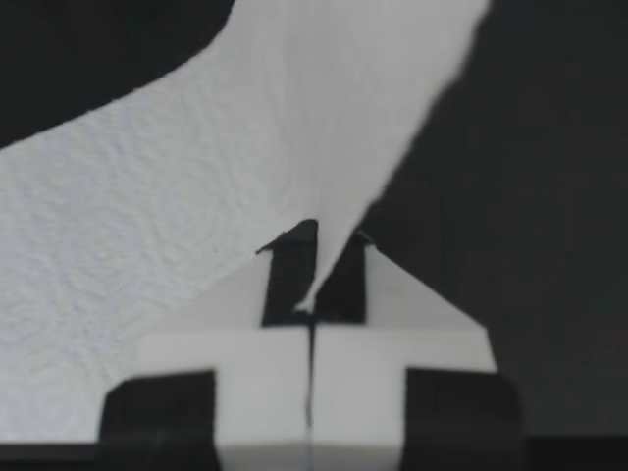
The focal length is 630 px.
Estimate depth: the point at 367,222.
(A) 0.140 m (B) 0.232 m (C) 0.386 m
(B)

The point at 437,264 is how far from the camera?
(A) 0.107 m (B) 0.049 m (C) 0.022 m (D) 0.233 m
(D)

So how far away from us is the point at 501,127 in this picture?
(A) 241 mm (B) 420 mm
(A)

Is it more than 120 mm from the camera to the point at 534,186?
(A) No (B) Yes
(B)

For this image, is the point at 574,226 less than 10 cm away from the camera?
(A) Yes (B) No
(B)

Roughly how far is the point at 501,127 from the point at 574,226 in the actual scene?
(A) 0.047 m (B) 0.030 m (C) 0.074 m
(A)

